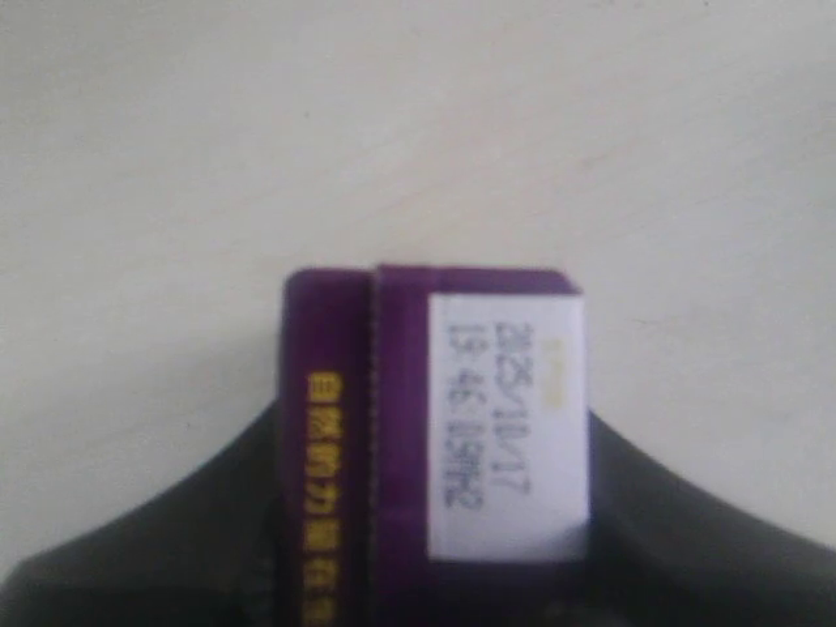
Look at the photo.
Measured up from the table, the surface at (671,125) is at 0 millimeters.
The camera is 153 millimeters above the table.
